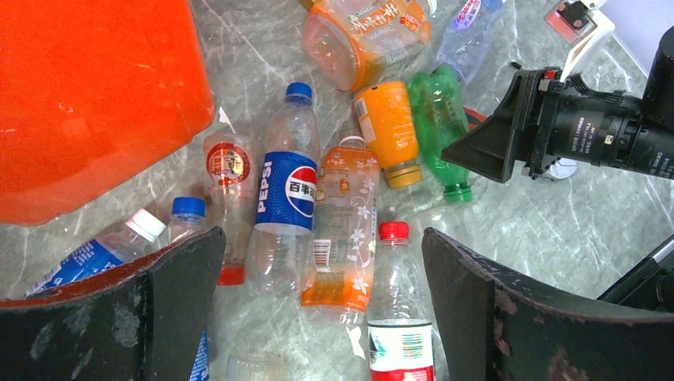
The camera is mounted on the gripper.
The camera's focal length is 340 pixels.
- Of the Pepsi bottle at <279, 244> and the orange bin at <106, 99>, which is closer to the fingertips on the gripper?
- The Pepsi bottle.
- Determine which of the orange juice bottle at <340, 265> and the green bottle at <441, 121> is closer to the gripper's fingertips and name it.
- The orange juice bottle.
